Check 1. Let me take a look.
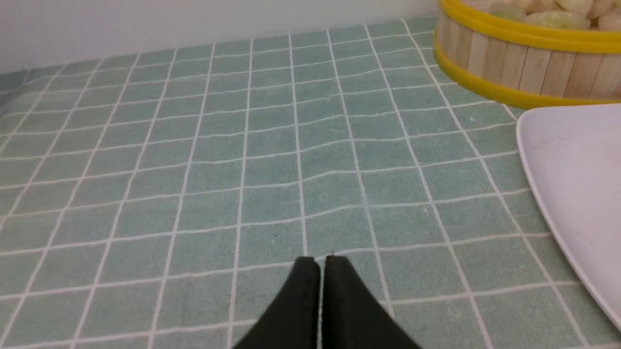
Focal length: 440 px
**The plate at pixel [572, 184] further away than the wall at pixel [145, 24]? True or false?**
false

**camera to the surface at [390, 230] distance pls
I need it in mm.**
approximately 302 mm

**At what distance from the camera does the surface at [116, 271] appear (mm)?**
approximately 299 mm

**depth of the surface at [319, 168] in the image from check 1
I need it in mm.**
approximately 358 mm

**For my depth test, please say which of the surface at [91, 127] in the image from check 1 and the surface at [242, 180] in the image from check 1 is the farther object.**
the surface at [91, 127] in the image from check 1

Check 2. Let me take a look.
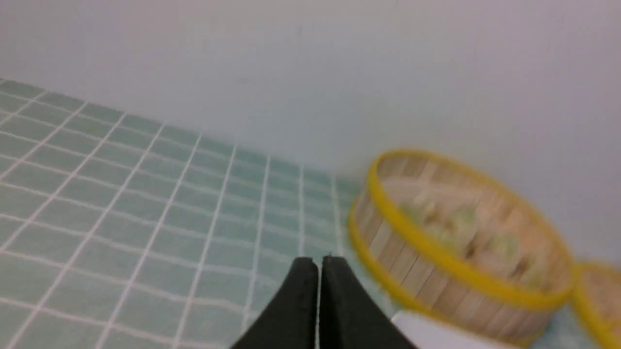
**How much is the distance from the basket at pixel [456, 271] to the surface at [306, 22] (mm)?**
approximately 330 mm

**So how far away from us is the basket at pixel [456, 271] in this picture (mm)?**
approximately 414 mm

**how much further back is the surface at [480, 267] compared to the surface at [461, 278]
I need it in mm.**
approximately 81 mm

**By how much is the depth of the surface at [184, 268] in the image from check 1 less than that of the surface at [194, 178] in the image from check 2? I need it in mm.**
201 mm

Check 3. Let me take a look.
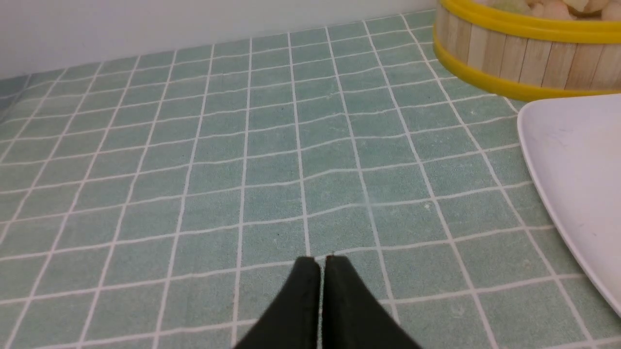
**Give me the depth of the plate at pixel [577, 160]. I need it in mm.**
approximately 319 mm

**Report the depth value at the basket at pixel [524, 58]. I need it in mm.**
approximately 369 mm

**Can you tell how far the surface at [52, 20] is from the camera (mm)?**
approximately 520 mm

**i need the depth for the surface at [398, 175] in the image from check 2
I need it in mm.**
approximately 618 mm

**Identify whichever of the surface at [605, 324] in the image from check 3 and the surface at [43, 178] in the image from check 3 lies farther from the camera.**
the surface at [43, 178] in the image from check 3

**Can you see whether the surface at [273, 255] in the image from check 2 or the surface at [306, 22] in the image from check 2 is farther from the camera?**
the surface at [306, 22] in the image from check 2

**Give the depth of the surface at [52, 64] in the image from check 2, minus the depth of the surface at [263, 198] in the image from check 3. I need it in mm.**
194 mm

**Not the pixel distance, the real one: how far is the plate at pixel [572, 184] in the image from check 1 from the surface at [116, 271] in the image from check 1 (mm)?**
approximately 322 mm

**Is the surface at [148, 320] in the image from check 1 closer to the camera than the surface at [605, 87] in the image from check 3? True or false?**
true

